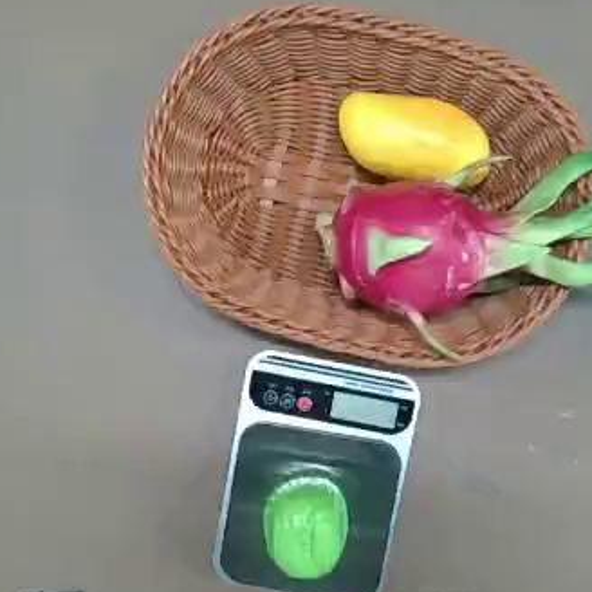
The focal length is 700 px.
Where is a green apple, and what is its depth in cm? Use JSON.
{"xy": [309, 529], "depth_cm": 51.7}
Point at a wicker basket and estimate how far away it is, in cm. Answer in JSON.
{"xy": [197, 224], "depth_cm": 57.4}
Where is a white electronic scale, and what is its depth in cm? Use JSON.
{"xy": [313, 477], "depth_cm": 59.1}
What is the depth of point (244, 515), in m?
0.591
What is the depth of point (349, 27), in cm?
51.0
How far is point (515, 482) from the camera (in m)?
0.613
